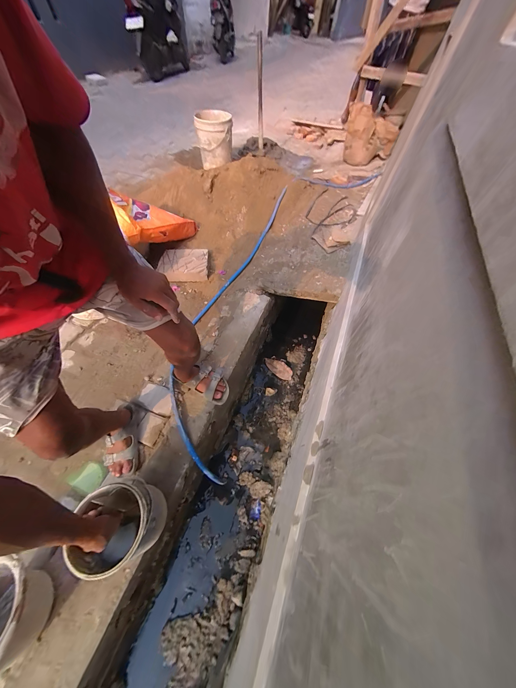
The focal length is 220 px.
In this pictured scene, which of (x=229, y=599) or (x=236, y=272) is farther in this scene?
(x=236, y=272)

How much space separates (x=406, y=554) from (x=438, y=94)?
1.111 m

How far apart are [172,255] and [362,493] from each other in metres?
1.346

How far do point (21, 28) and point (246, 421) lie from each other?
121.6cm

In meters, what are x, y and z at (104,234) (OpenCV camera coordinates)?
(-0.287, -0.204, 0.416)

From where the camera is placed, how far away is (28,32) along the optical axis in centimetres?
19.9

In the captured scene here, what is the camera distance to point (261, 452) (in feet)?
3.632

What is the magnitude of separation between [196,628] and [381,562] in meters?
1.036

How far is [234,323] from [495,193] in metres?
0.913

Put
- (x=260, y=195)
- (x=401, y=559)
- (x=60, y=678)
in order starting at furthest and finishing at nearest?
(x=260, y=195) > (x=60, y=678) > (x=401, y=559)

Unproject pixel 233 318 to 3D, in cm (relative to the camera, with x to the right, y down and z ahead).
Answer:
(-12.1, -12.6, 107.9)

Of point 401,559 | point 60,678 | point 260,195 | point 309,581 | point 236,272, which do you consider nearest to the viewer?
point 401,559

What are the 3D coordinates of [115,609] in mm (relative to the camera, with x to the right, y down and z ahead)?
(-368, 688, 575)

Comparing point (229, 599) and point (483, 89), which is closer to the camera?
point (483, 89)

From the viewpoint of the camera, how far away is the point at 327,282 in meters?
1.084

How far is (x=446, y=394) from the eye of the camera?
20.2 cm

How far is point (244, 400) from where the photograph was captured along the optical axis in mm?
1232

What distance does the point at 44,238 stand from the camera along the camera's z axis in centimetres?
28.6

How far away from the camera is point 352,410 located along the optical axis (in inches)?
16.74

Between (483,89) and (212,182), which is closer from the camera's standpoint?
(483,89)

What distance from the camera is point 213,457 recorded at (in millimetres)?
1037

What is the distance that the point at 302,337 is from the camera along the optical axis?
146.1 centimetres

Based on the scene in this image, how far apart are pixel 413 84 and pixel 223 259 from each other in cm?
214.8
